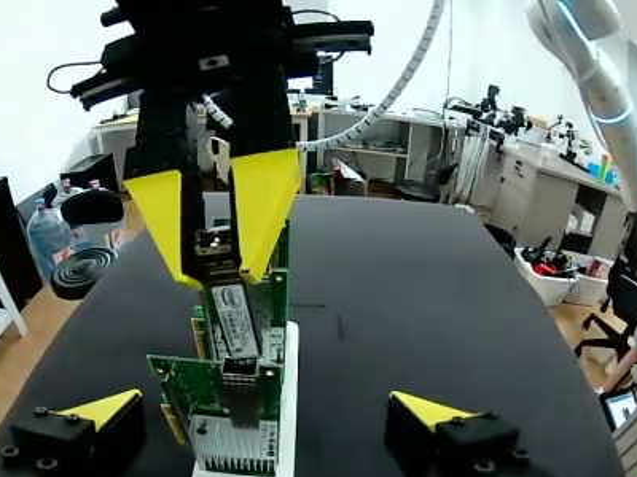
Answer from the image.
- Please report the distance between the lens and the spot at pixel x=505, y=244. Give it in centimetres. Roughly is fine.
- approximately 182cm
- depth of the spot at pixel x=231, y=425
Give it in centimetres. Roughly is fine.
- approximately 15cm
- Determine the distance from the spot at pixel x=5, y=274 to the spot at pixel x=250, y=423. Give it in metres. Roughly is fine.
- approximately 1.86m
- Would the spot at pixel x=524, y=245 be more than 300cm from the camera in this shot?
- no
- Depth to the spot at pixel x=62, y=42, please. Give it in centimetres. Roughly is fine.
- approximately 166cm
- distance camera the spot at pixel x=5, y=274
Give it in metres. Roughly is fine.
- approximately 1.16m
